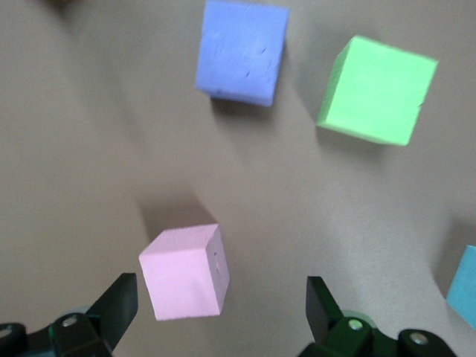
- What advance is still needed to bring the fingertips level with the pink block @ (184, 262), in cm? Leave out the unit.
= 7.5
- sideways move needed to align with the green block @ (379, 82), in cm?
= 10.7 to the right
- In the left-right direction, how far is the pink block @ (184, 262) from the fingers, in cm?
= 3.7 to the left
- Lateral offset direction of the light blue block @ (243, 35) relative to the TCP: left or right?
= right
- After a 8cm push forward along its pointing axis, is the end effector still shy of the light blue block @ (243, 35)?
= no
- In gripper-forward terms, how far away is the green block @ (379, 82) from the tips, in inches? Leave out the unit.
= 1.8
